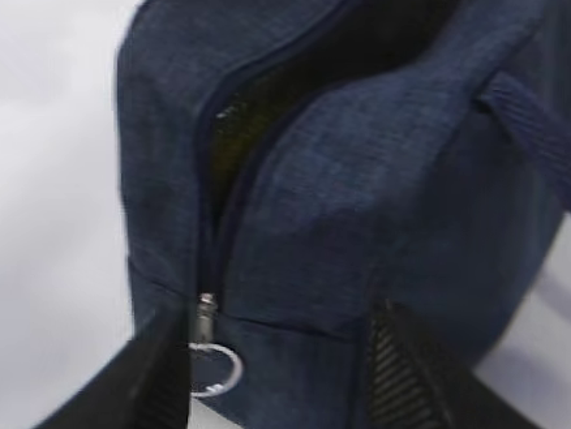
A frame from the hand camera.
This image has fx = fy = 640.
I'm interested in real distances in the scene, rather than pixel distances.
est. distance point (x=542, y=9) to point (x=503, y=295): 114 mm
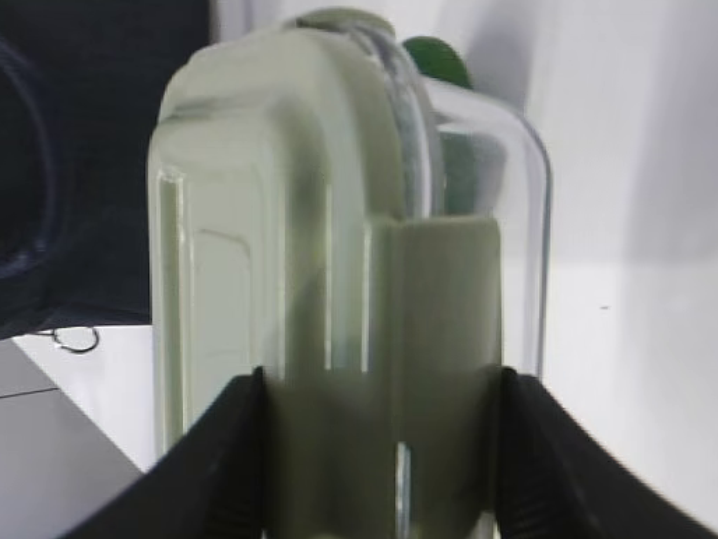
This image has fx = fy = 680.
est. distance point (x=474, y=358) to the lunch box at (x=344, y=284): 22 mm
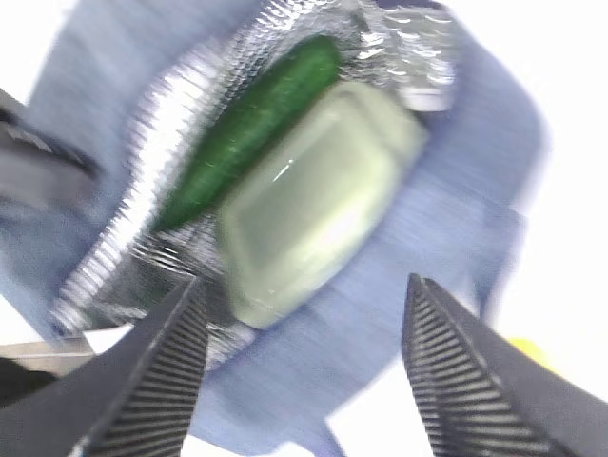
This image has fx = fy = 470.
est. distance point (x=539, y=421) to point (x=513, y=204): 206 mm
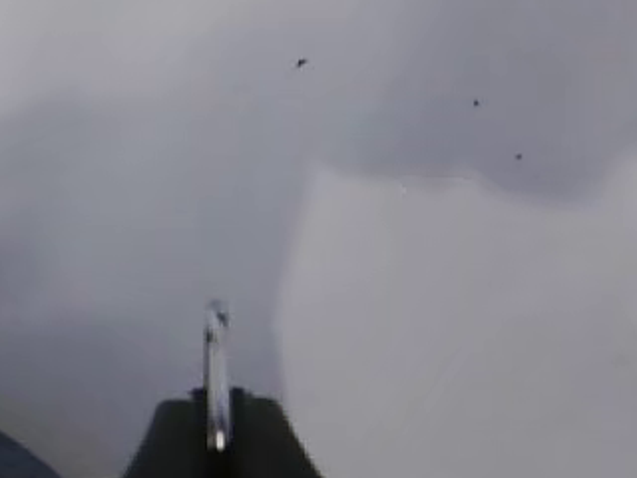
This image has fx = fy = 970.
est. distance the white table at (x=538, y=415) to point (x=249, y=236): 65 mm
